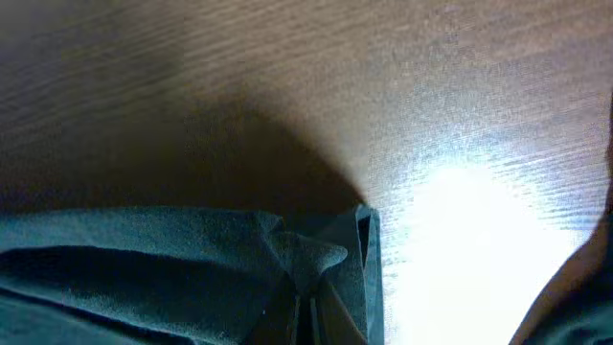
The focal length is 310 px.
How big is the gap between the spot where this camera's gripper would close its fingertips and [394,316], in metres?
0.188

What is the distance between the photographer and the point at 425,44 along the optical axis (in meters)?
0.186

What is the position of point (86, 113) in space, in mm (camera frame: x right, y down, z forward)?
(-147, -39, 209)

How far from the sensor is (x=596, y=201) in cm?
21.1

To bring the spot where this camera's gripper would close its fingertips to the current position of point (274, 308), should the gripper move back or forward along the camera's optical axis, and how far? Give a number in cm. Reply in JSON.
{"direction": "back", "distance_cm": 2.7}

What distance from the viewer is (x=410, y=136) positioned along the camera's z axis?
203mm

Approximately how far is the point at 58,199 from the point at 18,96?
2.97 inches

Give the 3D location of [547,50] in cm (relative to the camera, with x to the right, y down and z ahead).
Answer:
(14.6, -7.2, 18.4)

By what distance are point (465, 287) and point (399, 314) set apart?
0.180ft

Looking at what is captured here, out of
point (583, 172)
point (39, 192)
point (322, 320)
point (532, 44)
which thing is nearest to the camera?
point (322, 320)

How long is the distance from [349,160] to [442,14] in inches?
4.05

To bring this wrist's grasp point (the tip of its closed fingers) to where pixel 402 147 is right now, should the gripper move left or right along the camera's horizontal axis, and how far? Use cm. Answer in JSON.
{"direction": "right", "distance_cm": 6.6}

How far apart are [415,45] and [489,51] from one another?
1.77 inches

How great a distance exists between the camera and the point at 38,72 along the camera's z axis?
20.2 centimetres

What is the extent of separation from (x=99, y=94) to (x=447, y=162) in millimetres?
237

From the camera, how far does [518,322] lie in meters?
0.244

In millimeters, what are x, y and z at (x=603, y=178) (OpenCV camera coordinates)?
(200, 5, 206)

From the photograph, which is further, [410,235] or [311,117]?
[410,235]

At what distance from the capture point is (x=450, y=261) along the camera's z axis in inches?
9.05

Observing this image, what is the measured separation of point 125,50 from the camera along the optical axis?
19.6 cm

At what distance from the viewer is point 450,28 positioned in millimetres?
183

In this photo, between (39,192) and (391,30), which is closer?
(391,30)

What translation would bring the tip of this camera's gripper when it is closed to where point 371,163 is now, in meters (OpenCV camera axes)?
(0.046, -0.040, 0.115)

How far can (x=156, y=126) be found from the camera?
20.9 cm

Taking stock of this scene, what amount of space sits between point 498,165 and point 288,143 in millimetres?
141

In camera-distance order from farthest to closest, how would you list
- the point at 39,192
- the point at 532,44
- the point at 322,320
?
the point at 39,192 > the point at 532,44 > the point at 322,320
